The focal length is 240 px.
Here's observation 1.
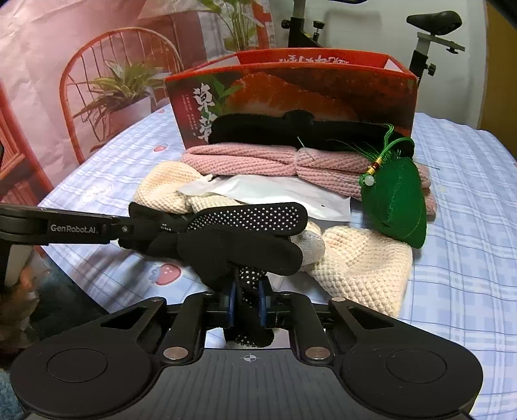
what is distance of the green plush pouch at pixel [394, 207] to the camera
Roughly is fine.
Along the camera's viewing axis, the green plush pouch at pixel [394, 207] is 0.14 meters out.
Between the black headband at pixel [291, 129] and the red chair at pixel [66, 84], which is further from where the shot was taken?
Given the red chair at pixel [66, 84] and the black headband at pixel [291, 129], the farther one from the lens is the red chair.
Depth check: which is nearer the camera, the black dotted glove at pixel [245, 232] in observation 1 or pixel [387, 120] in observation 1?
Between the black dotted glove at pixel [245, 232] in observation 1 and pixel [387, 120] in observation 1, the one that comes first in depth is the black dotted glove at pixel [245, 232] in observation 1.
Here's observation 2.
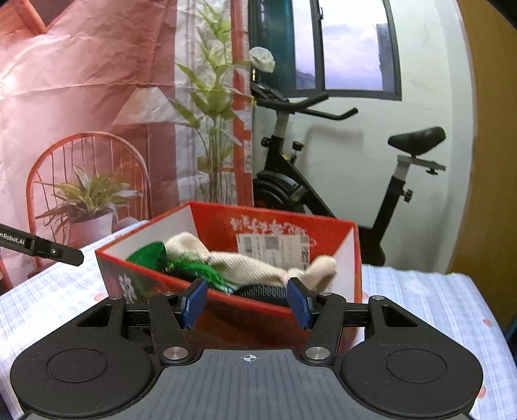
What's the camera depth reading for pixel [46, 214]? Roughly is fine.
Pixel [46, 214] is at a depth of 0.48 meters.
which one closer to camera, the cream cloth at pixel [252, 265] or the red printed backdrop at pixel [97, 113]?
In this photo, of the cream cloth at pixel [252, 265] and the red printed backdrop at pixel [97, 113], the one closer to the camera is the cream cloth.
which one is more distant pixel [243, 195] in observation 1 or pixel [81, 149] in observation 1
Seen from the camera, of pixel [243, 195] in observation 1 and pixel [81, 149] in observation 1 the further one is pixel [81, 149] in observation 1.
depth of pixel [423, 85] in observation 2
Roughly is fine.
Pixel [423, 85] in observation 2 sits 0.76 meters from the camera.
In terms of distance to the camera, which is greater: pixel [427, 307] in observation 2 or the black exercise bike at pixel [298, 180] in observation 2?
Of pixel [427, 307] in observation 2 and the black exercise bike at pixel [298, 180] in observation 2, the more distant from the viewpoint is the black exercise bike at pixel [298, 180] in observation 2.
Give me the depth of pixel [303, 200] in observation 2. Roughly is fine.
The distance from the camera to pixel [303, 200] in observation 2 is 1.08 meters.
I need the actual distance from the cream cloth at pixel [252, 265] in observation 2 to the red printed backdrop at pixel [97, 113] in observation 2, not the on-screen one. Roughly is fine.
The vector from the cream cloth at pixel [252, 265] in observation 2 to the red printed backdrop at pixel [97, 113] in observation 2 has a length of 0.60 meters.
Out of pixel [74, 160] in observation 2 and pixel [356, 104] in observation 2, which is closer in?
Checking pixel [74, 160] in observation 2 against pixel [356, 104] in observation 2, the one with less depth is pixel [74, 160] in observation 2.
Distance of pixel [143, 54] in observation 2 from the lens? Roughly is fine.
In camera coordinates, pixel [143, 54] in observation 2 has a depth of 0.56 meters.
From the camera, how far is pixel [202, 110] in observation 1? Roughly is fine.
The camera's distance to pixel [202, 110] in observation 1 comes out to 0.28 meters.
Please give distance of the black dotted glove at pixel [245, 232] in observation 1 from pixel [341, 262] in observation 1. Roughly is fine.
distance from the black dotted glove at pixel [245, 232] in observation 1 to pixel [341, 262] in observation 1 is roughly 0.07 meters
